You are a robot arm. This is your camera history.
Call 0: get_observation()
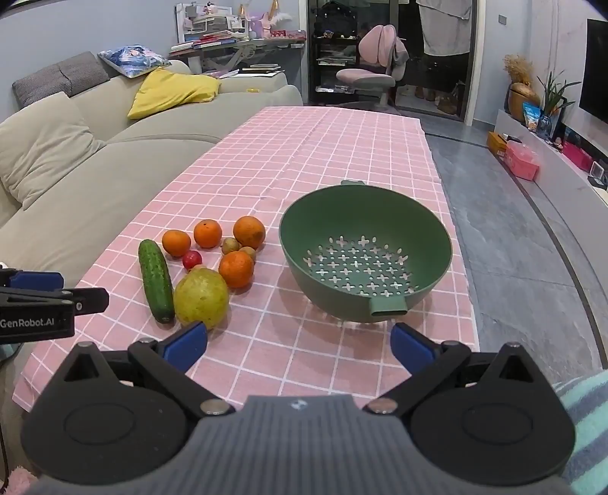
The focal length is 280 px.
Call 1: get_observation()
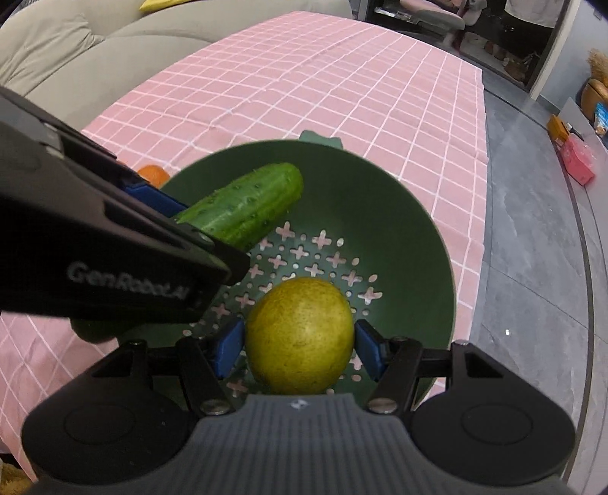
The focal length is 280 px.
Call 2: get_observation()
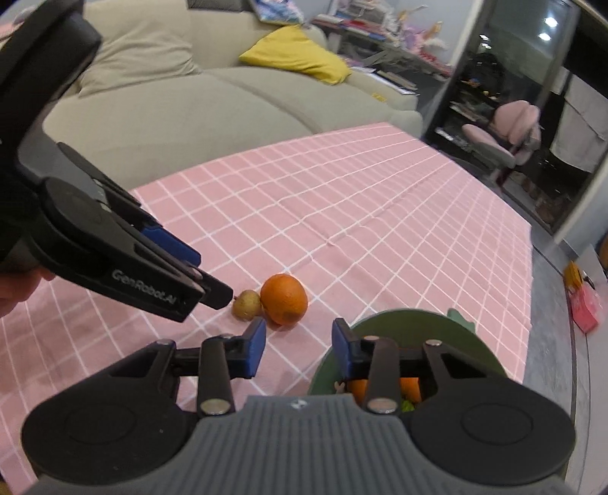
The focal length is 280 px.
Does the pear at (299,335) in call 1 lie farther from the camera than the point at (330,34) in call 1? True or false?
False
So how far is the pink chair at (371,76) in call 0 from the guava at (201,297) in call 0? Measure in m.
2.208
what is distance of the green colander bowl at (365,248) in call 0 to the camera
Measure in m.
0.408
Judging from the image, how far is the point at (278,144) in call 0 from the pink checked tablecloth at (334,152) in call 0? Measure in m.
0.157
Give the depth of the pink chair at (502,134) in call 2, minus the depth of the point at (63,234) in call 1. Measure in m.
1.635
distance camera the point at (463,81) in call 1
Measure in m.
0.483
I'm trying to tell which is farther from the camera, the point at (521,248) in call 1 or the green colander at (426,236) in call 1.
point at (521,248) in call 1
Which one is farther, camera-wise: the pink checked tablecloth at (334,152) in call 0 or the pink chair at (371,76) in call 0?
pink chair
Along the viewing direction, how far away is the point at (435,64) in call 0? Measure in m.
2.648
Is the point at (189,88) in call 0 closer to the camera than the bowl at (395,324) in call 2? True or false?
False
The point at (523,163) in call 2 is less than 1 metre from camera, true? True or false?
False
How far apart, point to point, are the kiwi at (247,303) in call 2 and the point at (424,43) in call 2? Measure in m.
2.844
